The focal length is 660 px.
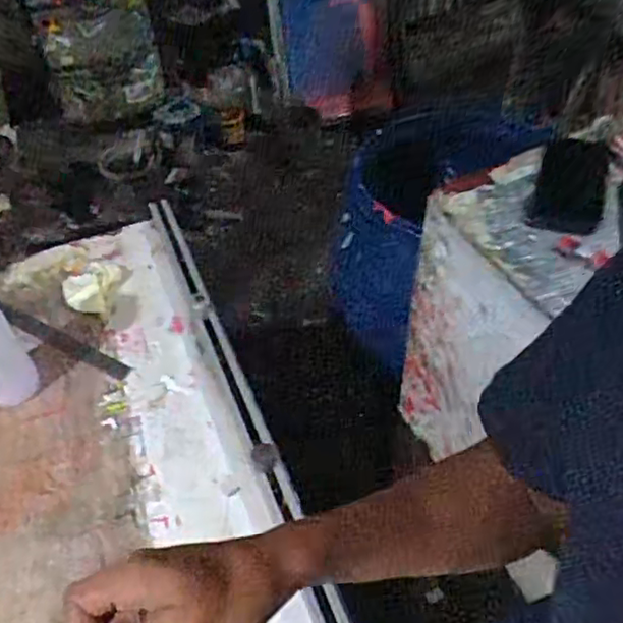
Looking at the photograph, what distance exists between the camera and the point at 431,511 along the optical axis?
45.6 centimetres

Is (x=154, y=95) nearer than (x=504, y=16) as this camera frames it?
No

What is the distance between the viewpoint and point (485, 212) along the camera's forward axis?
826 mm

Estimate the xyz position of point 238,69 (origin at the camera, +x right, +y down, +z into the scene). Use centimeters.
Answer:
(-29.7, -97.7, 269.8)

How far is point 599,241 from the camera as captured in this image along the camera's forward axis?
0.774 metres

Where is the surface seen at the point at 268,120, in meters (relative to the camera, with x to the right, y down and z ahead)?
(-0.180, -0.781, 2.734)

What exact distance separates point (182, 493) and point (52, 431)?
0.713 feet

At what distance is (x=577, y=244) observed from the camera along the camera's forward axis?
77.4cm

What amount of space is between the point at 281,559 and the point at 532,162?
0.663 metres

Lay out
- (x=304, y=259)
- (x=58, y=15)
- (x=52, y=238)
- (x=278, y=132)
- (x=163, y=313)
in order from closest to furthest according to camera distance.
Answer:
(x=163, y=313)
(x=304, y=259)
(x=58, y=15)
(x=52, y=238)
(x=278, y=132)

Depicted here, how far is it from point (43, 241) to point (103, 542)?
1.927 m

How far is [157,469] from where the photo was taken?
0.869 metres

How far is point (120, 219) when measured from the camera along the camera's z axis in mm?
2516

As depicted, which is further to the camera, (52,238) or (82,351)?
(52,238)

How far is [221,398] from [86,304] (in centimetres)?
29.9

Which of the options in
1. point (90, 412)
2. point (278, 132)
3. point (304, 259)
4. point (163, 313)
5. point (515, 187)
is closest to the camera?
point (515, 187)

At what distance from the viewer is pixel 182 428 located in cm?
90.7

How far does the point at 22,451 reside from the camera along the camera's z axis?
88.8 centimetres

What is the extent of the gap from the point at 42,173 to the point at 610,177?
6.561 ft

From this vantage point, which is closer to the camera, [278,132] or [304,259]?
[304,259]

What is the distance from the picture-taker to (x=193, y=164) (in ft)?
8.357

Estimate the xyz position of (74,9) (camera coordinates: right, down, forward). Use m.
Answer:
(-0.783, -0.998, 2.171)
